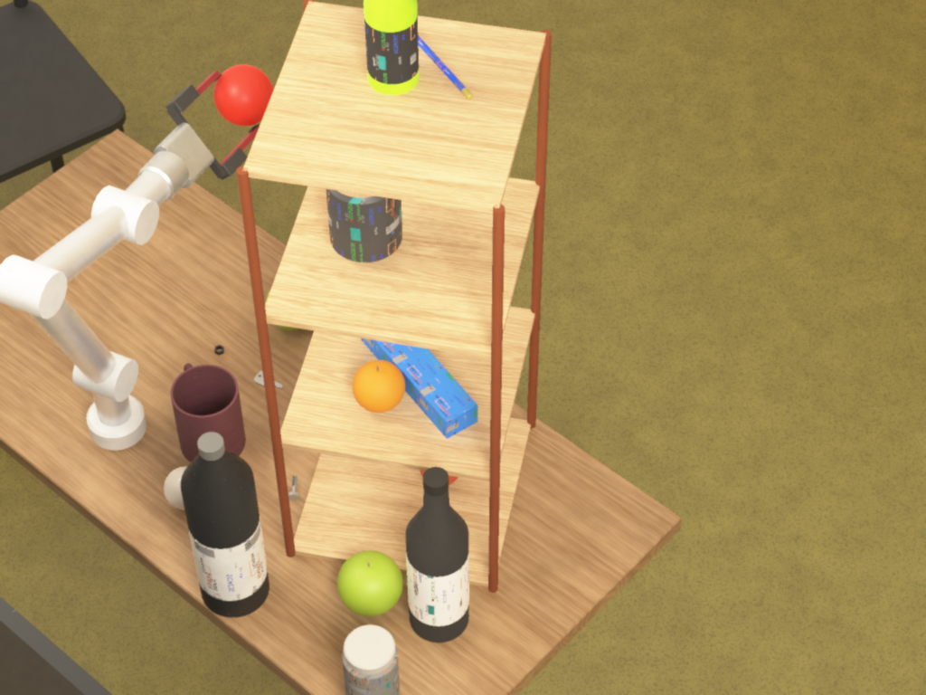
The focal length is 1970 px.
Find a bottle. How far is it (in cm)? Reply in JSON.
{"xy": [438, 564], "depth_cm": 233.8}
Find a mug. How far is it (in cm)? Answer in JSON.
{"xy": [207, 400], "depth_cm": 267.5}
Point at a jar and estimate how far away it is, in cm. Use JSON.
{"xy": [371, 662], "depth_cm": 228.6}
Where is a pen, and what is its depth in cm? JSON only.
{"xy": [444, 69], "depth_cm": 210.7}
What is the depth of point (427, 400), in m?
2.374
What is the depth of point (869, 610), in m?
3.511
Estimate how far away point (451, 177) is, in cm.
201.3
